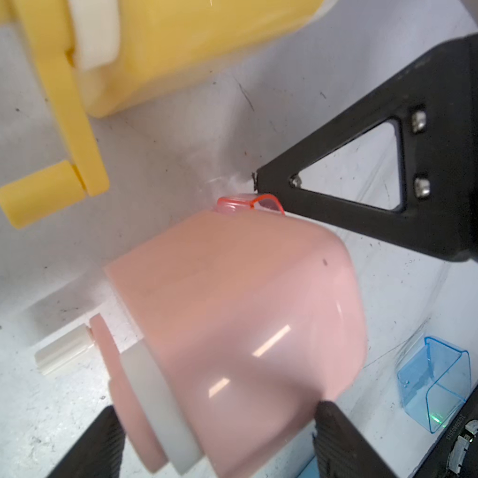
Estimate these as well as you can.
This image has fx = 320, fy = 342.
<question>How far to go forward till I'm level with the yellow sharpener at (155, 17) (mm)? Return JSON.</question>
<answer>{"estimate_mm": 6}</answer>
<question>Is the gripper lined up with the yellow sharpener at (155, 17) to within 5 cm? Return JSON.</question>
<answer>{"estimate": false}</answer>
